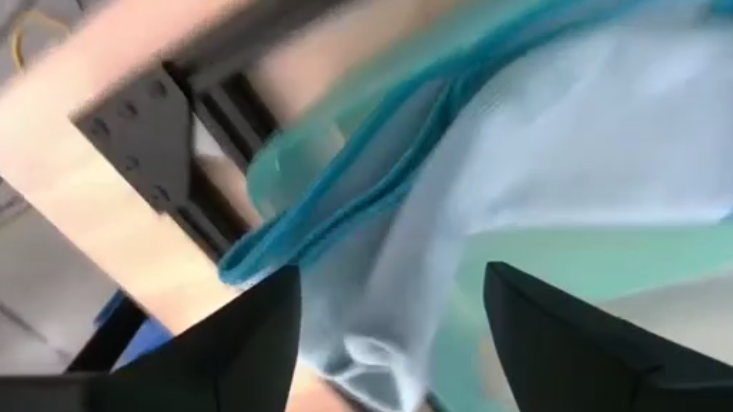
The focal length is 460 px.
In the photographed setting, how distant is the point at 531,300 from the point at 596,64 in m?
0.108

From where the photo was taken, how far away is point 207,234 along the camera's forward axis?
24.0cm

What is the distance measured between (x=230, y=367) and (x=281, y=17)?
14.8 cm

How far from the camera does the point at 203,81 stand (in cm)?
19.0

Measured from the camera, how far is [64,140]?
0.237 m

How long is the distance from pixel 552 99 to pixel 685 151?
51 millimetres

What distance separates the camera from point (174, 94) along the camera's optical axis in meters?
0.190

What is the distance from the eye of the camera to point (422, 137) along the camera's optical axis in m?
0.181

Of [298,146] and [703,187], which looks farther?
[298,146]

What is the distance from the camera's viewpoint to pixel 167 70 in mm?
190

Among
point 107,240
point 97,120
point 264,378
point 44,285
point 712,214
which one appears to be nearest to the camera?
point 264,378

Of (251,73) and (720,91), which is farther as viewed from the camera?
(251,73)

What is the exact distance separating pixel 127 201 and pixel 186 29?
0.381 feet

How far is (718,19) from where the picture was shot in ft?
0.490

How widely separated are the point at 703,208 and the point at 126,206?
0.904 ft

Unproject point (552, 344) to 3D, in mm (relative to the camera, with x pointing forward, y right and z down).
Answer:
(76, 30, 22)

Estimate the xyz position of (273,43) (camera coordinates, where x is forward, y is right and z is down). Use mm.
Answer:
(179, -37, -64)

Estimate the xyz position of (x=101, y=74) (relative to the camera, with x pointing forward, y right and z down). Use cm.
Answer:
(20.9, -12.3, -6.1)

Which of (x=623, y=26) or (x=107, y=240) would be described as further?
(x=107, y=240)

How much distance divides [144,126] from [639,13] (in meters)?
0.195

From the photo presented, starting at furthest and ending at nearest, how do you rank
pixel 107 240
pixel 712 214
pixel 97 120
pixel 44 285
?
pixel 44 285
pixel 107 240
pixel 97 120
pixel 712 214

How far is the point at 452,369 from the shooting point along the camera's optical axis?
11.97 inches

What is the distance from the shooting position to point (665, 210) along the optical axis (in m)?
0.175
